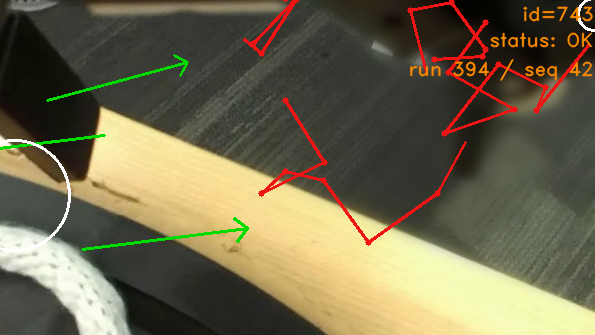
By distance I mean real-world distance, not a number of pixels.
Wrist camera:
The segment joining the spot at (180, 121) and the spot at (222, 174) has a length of 85.1 cm.
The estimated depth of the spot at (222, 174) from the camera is 36.6 cm.
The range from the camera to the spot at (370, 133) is 120.5 cm.
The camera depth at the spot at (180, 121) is 119.6 cm.
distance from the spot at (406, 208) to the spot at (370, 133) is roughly 16.2 cm
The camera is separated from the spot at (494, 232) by 115.8 cm.
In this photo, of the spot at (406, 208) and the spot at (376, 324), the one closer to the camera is the spot at (376, 324).
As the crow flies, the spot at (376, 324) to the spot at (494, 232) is 88.1 cm.
